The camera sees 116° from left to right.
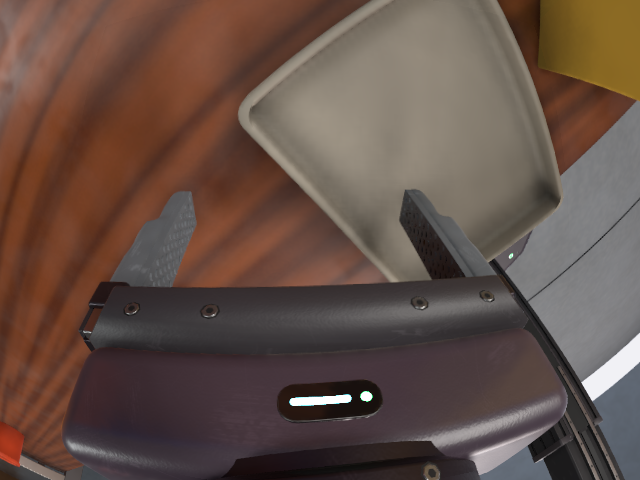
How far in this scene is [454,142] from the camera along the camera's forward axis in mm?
165

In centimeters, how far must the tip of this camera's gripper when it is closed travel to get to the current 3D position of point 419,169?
7.2

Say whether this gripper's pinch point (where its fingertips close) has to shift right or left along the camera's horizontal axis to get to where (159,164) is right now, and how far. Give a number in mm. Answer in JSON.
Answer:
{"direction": "left", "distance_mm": 78}

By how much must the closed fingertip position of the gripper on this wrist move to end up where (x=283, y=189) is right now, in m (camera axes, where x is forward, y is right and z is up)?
(0.014, -0.010, 0.010)

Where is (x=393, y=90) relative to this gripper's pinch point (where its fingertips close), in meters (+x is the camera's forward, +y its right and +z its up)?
(-0.017, 0.048, 0.058)

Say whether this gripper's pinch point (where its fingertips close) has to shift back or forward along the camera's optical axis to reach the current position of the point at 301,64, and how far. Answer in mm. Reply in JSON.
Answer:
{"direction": "back", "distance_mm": 41}

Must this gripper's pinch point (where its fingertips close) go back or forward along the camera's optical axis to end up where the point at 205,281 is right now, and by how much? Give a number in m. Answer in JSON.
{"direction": "forward", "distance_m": 0.045}

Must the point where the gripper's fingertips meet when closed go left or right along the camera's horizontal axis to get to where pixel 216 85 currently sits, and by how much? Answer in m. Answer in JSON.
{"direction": "left", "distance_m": 0.040}

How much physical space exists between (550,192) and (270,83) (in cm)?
20.2

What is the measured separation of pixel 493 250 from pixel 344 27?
0.173 m

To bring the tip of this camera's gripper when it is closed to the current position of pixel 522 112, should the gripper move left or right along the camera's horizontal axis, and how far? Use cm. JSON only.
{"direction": "right", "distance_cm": 13.4}

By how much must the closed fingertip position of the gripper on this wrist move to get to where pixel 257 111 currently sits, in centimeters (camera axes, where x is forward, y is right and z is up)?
(-1.9, -2.0, 4.4)

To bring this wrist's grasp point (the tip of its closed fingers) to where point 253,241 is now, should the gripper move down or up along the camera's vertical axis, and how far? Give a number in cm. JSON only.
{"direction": "down", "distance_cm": 1.9}

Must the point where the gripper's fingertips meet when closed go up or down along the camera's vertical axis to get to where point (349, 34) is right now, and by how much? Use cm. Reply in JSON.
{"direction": "up", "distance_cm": 7.8}

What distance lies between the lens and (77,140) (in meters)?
0.139

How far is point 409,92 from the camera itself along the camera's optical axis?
0.480 feet

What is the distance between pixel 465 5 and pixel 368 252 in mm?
150

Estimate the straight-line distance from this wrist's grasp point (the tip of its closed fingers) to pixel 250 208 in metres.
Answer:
0.035

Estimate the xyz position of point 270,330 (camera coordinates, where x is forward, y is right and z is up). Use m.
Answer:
(0.066, -0.011, -0.020)

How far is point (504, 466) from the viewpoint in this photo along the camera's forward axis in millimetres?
5116
